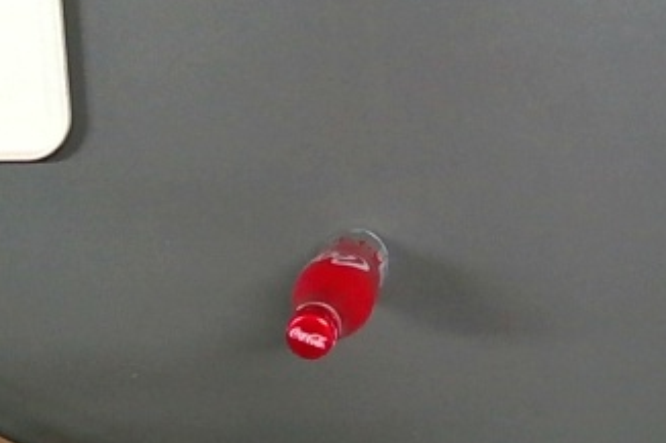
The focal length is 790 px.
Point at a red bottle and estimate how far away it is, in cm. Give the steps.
Pixel: (334, 294)
Edges: (296, 280), (373, 308)
Size in pixels = sqrt((373 - 296)^2 + (308 - 280)^2) = 82 px
True size: about 5.3 cm
Distance from the camera = focal length * true size / size in pixels = 790 * 5.3 / 82 = 51.1 cm
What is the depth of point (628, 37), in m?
0.588
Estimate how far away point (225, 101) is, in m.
0.600
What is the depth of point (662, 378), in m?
0.633
